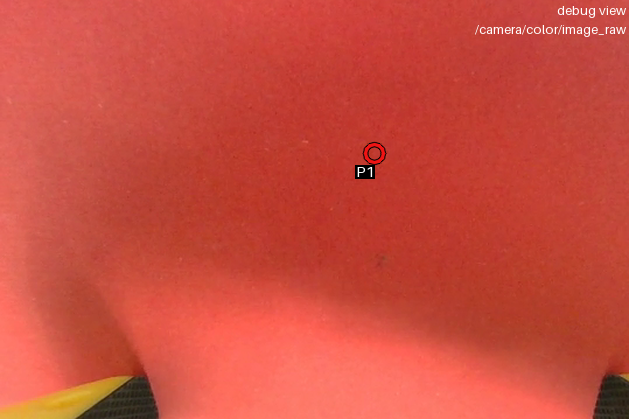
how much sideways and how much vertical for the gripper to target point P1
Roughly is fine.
To aim the arm at point P1, jog it 0 inches to the left and 2 inches up.
